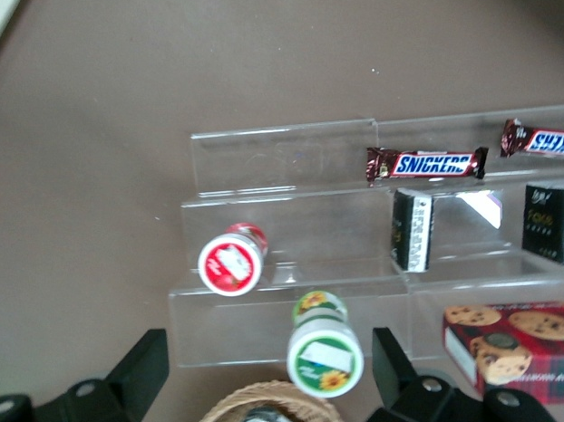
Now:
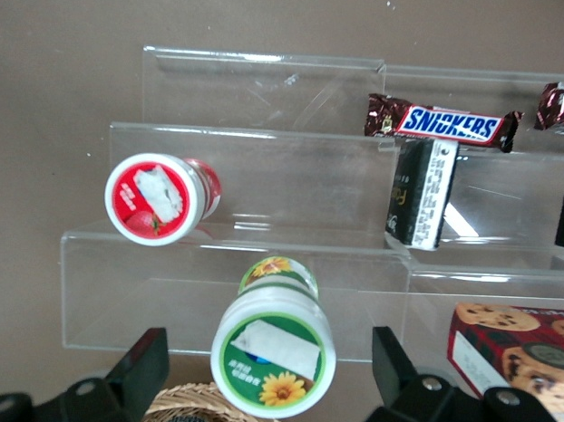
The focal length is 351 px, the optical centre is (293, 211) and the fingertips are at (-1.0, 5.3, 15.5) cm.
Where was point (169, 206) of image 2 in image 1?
[241, 269]
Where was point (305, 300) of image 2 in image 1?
[339, 325]
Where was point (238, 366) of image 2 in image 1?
[305, 369]
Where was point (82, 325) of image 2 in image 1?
[189, 350]
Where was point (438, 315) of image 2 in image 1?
[434, 316]
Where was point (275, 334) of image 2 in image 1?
[324, 349]
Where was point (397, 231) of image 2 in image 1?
[398, 259]
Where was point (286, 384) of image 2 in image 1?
[334, 376]
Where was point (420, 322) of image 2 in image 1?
[423, 321]
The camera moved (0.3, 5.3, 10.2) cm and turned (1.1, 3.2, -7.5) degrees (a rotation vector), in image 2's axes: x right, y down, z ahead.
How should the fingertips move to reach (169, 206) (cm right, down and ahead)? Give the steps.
In image 1: (241, 269)
Lens distortion: small
Without the rotation = (241, 269) rotated by (-1.1, -3.2, 7.5) degrees = (213, 268)
Disparity in y = 268 - 206 = 62 px
Pixels from centre = 268 - 211 = 57 px
Depth = (focal length · move down - pixels from centre · move ahead) / disparity = (351 · 5.3 - 57 · 10.2) / 62 = (1860.3 - 581.4) / 62 = 1278.9 / 62 = 20.6 cm
Right of the camera = (x - centre x) · depth / focal length = (169 - 293) · 20.6 / 351 = -7.3 cm
Down from the camera = (y - centre y) · depth / focal length = (206 - 211) · 20.6 / 351 = -0.3 cm
From the fingertips = (right, down, depth) - fingertips = (-7.3, -0.3, 20.6) - (-1.0, 5.3, 15.5) = (-6.3, -5.6, 5.1) cm
Between the fingers? no
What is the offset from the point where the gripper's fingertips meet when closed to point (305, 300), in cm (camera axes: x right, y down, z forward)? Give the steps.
In image 1: (339, 325)
Lens distortion: small
Without the rotation = (339, 325) rotated by (-1.1, -3.2, 7.5) degrees = (304, 336)
Disparity in y = 336 - 300 = 36 px
Pixels from centre = 336 - 211 = 125 px
Depth = (focal length · move down - pixels from centre · move ahead) / disparity = (351 · 5.3 - 125 · 10.2) / 36 = (1860.3 - 1275) / 36 = 585.3 / 36 = 16.3 cm
Right of the camera = (x - centre x) · depth / focal length = (305 - 293) · 16.3 / 351 = 0.6 cm
Down from the camera = (y - centre y) · depth / focal length = (300 - 211) · 16.3 / 351 = 4.1 cm
From the fingertips = (right, down, depth) - fingertips = (0.6, 4.1, 16.3) - (-1.0, 5.3, 15.5) = (1.6, -1.2, 0.8) cm
Between the fingers? maybe
